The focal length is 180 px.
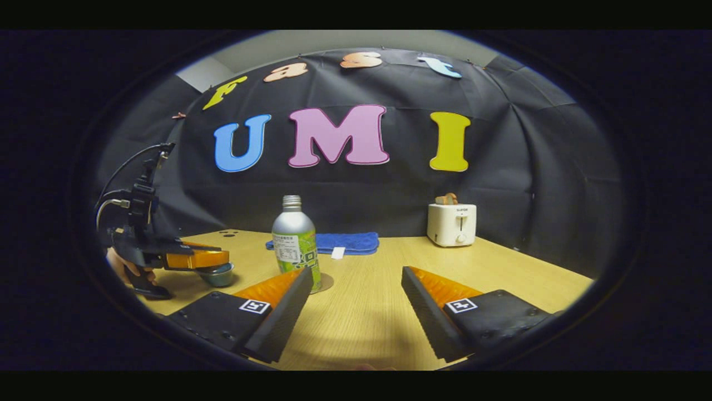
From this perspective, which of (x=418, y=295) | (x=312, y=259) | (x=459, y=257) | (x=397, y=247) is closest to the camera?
(x=418, y=295)

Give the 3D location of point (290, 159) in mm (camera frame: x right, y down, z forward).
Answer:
(-252, -195, 616)

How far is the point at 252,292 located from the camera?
89mm

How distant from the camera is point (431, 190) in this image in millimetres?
617

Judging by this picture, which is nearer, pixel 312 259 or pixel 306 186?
pixel 312 259

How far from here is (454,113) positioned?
537 mm

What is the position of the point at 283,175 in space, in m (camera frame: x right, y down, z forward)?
(-0.285, -0.131, 0.631)

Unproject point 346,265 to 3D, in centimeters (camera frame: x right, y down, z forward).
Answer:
(-2.7, 16.2, 39.9)

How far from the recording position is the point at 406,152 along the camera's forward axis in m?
0.593

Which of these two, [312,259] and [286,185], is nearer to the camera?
[312,259]

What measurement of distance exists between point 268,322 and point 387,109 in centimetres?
70.0

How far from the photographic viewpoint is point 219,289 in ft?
0.694

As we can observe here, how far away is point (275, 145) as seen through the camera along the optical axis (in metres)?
0.607

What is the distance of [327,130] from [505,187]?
2.471 ft

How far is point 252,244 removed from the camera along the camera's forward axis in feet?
1.739

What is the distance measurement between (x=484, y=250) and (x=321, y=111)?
30.03 inches

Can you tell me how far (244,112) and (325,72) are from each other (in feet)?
1.305

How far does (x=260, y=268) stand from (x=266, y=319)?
0.358 metres

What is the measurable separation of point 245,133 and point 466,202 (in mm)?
937

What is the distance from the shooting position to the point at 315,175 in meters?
0.630

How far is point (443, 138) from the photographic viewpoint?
564mm

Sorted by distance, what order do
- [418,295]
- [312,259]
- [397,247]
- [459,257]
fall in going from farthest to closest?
[397,247] > [459,257] > [312,259] > [418,295]
